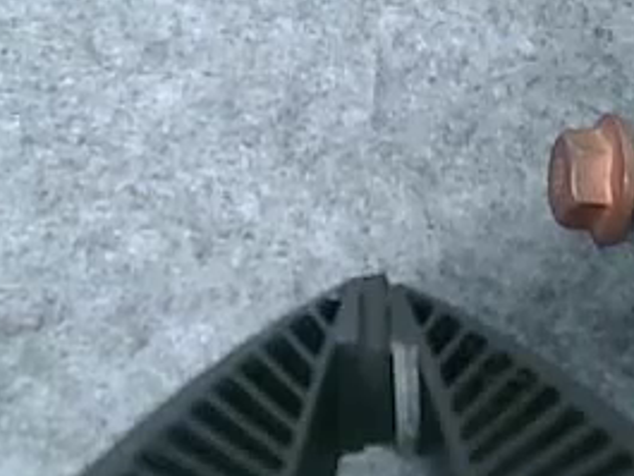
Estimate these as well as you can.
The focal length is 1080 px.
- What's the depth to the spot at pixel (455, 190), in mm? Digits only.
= 176
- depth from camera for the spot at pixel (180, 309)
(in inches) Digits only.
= 6.7
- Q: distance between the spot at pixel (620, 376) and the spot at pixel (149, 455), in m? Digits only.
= 0.087
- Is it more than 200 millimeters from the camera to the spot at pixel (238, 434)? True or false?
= False
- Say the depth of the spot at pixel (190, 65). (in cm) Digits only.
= 18.4
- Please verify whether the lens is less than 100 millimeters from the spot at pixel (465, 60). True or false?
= False
